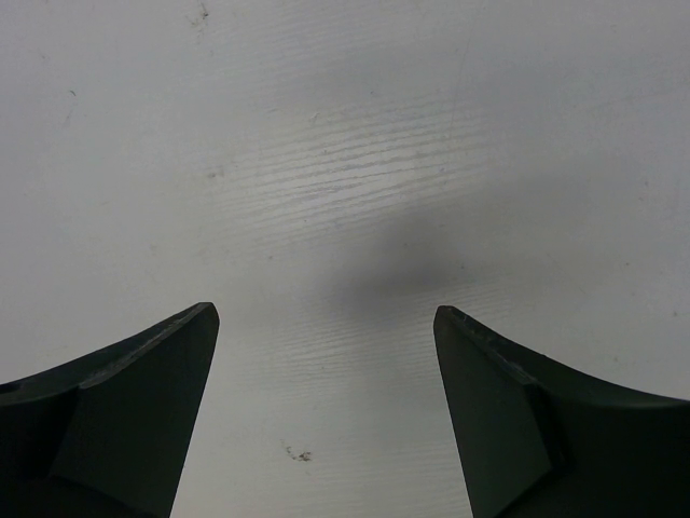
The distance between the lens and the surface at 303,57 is 24 cm.
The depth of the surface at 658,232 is 23 cm.
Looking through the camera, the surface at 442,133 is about 23 cm away.
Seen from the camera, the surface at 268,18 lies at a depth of 23 cm.
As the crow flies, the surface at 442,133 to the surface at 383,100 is 4 cm.
